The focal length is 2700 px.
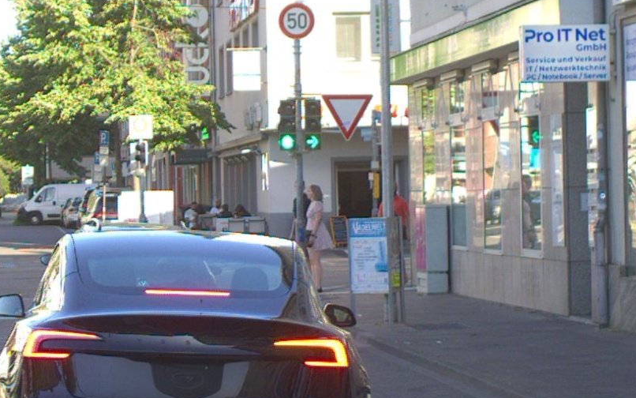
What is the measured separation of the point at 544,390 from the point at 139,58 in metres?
55.7

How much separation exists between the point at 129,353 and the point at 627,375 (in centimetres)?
1145

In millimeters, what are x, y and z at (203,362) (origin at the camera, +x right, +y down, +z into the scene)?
(-516, 731, 12180)

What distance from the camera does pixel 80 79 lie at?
76.3m

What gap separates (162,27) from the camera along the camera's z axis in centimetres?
7665

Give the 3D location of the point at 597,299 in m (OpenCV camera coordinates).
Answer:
(3.26, 1.17, 31.94)

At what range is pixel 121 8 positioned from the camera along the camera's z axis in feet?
251

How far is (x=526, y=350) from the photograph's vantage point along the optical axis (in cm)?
2753

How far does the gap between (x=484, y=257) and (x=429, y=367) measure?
564 inches

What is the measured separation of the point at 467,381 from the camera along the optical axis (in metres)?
23.7

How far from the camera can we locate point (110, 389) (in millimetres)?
12215

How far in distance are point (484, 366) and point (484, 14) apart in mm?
14486

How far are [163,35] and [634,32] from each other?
48.0 meters

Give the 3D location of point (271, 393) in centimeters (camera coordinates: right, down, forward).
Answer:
(-21, 86, 1200)

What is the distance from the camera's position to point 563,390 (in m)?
21.3

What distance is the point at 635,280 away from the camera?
29.5 m

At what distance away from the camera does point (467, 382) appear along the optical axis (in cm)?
2373
